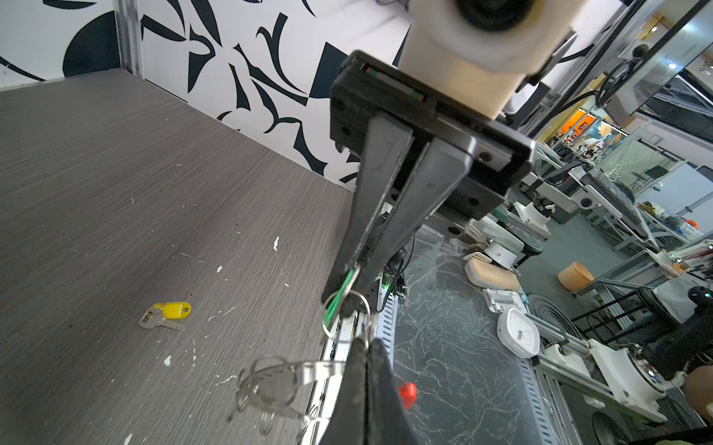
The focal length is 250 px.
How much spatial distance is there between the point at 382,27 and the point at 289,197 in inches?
16.82

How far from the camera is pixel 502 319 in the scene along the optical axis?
24.71 inches

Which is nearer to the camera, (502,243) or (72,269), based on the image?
(72,269)

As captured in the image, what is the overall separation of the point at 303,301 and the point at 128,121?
0.54 m

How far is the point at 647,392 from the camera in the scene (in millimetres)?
606

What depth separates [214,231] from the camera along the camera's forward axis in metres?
0.46

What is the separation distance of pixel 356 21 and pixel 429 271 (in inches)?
23.44

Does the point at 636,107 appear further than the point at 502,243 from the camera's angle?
No

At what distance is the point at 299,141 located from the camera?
75.9 cm

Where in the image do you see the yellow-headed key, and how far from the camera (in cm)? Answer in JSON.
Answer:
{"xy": [167, 315], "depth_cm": 34.4}

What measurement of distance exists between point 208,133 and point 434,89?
690mm

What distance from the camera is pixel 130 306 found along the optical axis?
0.33 m

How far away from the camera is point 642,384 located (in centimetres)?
61.2

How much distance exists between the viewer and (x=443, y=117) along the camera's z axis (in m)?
0.12

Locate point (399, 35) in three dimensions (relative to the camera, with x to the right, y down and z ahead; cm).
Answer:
(7.8, -38.3, 57.3)

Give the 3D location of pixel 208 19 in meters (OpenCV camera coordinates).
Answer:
(-0.392, -0.450, 0.616)

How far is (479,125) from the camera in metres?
0.12

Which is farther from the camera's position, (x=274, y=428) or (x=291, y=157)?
(x=291, y=157)
